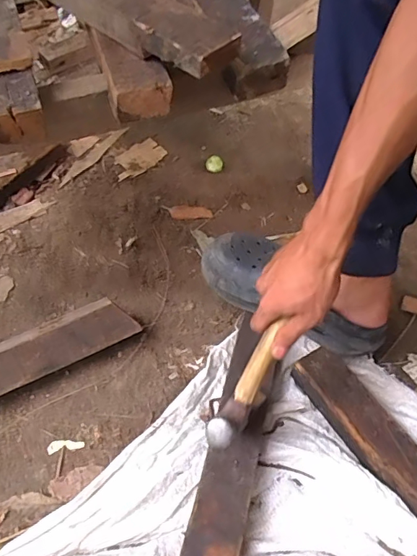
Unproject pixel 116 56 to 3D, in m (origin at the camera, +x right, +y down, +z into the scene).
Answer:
(-0.108, -0.255, 0.540)

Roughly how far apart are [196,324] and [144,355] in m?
0.10

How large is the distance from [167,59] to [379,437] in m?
0.51

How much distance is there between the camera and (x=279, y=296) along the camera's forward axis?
0.48m

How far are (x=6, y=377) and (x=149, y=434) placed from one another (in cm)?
20.7

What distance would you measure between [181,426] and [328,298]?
27.0 cm

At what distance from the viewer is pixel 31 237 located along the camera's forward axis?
796 millimetres

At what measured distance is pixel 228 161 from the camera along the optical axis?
3.125 ft

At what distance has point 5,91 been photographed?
0.48m

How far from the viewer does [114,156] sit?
927mm

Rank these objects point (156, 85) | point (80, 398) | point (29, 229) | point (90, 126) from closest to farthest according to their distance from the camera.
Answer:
point (156, 85), point (90, 126), point (80, 398), point (29, 229)

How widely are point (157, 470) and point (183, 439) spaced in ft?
0.18

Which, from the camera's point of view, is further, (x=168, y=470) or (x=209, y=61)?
(x=168, y=470)

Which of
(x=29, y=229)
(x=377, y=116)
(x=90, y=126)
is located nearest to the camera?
(x=377, y=116)

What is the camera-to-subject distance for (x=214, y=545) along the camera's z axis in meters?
0.49

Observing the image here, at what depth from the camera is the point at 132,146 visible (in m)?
0.95

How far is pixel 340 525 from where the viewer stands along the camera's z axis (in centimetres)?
55.6

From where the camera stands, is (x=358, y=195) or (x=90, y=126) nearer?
(x=358, y=195)

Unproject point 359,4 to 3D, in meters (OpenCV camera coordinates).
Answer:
(0.140, -0.258, 0.475)

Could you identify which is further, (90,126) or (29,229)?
(29,229)

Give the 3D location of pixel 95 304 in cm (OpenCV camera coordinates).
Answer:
(-16.3, 3.9, 64.2)

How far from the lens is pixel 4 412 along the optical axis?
604 millimetres

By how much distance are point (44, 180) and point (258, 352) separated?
591 mm
